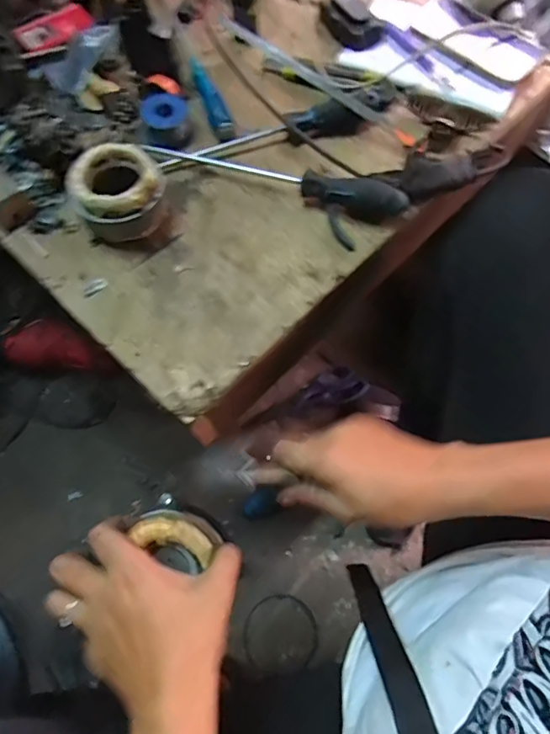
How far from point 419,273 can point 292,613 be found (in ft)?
1.69

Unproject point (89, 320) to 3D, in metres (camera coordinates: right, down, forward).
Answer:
(-0.184, -0.046, 0.503)

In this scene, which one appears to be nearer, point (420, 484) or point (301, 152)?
point (420, 484)

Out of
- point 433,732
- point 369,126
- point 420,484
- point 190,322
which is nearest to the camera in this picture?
point 433,732

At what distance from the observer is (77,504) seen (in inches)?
29.96

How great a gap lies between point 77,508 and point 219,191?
0.51m

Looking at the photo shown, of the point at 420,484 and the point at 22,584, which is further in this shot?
the point at 22,584

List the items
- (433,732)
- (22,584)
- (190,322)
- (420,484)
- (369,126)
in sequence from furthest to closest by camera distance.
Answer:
(22,584)
(369,126)
(190,322)
(420,484)
(433,732)

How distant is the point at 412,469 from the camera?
352 mm

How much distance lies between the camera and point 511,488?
13.25 inches

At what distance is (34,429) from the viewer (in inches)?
31.83

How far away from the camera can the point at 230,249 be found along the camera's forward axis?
0.54m

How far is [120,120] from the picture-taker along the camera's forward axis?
1.902ft

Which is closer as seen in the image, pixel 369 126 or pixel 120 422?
pixel 369 126

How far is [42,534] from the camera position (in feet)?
2.44

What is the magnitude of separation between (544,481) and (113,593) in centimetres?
29.0

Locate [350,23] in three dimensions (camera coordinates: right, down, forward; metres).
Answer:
(0.093, -0.423, 0.626)

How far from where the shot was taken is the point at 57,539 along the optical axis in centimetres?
73.9

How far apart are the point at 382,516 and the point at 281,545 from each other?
421mm

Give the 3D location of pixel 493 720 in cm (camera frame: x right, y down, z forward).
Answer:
(9.0, 14.5, 20.8)

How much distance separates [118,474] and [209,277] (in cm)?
40.4

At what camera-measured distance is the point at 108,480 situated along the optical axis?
2.542ft

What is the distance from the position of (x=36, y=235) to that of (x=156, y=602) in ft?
1.31
